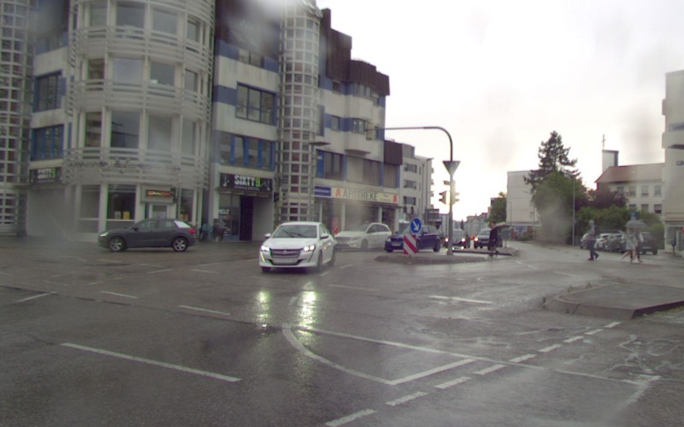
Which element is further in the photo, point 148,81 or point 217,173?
point 217,173

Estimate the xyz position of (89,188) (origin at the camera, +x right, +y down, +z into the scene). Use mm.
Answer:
(-13818, -1376, 36182)

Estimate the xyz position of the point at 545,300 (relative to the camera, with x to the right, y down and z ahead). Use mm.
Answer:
(4071, 1693, 11916)

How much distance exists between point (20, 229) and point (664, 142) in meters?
47.9

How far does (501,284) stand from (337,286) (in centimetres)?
403

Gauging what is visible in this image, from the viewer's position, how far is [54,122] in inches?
1648

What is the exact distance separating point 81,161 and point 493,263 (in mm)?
24268

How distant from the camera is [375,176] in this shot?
176ft

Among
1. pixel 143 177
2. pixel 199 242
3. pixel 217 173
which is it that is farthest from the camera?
pixel 217 173

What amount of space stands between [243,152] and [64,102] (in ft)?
38.9

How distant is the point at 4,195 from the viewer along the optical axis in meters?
42.6

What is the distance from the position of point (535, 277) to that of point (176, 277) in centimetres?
977

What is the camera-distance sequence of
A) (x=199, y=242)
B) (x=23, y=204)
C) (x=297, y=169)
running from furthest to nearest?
(x=23, y=204)
(x=297, y=169)
(x=199, y=242)

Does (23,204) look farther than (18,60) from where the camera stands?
Yes

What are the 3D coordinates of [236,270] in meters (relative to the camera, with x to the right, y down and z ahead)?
(-3.24, 1.74, 20.07)

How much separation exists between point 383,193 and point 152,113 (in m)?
23.4

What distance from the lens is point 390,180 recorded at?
5541cm

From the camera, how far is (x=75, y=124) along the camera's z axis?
120 ft

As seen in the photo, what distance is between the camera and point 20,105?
43129 millimetres

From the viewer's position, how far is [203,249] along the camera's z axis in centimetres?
2950

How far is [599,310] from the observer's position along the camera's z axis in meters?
9.68

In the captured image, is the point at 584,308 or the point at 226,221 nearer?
the point at 584,308

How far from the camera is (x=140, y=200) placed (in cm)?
3584
